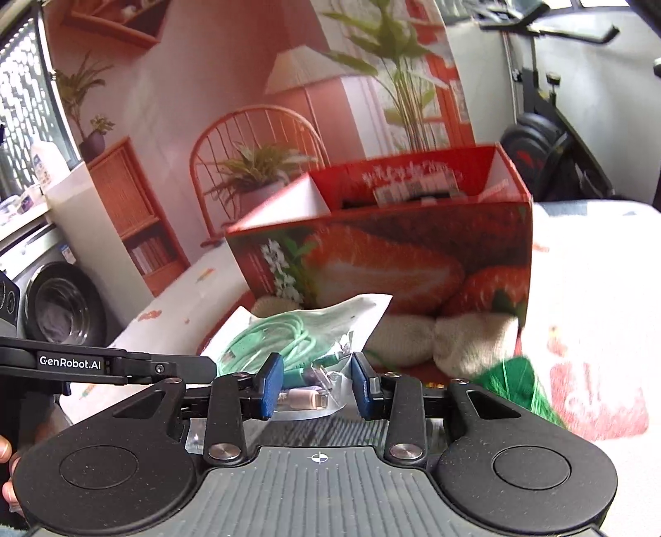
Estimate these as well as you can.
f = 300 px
dist the washing machine at pixel [58, 302] to the bag at pixel [289, 339]?
about 155.3 cm
what depth is the washing machine at pixel [58, 302] at
about 111.8 cm
How much farther than pixel [508, 205] is pixel [380, 364] from the camera?
about 8.3 cm
The bag at pixel [289, 339] and pixel [557, 333]: which is further from the camera?
pixel [557, 333]
Estimate how far from the lens pixel [304, 333] is.
about 17.8 cm
